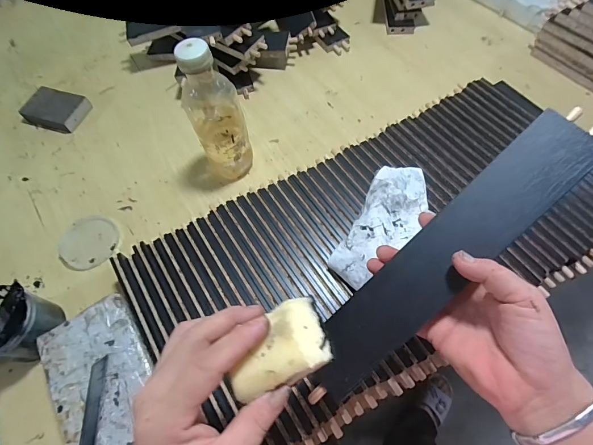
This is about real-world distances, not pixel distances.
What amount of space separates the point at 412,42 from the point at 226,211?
53.8 centimetres

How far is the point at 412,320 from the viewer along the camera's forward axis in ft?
0.910

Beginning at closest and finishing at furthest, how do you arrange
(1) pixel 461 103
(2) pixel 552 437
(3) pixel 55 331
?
(2) pixel 552 437 < (3) pixel 55 331 < (1) pixel 461 103

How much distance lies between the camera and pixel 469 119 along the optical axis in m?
0.525

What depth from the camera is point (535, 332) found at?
0.228m

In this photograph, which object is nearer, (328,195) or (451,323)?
(451,323)

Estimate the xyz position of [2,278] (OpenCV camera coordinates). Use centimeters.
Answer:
(-42.5, 8.2, 49.4)

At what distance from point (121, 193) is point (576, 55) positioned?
2.706ft

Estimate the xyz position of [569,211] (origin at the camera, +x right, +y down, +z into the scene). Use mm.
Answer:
(357, -14, 446)

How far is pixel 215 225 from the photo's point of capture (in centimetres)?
46.1

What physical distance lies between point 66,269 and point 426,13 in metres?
0.830

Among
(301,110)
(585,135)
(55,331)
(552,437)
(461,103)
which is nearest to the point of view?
(552,437)

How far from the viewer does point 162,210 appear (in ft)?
1.763

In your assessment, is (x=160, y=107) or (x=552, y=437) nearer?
(x=552, y=437)

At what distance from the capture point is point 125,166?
1.912 ft

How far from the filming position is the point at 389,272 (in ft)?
0.940

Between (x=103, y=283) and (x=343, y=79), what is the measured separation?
54.4 cm

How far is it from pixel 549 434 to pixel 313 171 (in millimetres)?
372

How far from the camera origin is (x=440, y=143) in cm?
50.7

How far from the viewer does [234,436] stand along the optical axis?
203 millimetres

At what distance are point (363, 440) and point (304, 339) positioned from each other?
111.8 cm

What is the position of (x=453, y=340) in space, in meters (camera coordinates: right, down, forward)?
(0.124, 0.094, 0.270)

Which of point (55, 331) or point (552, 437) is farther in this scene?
point (55, 331)
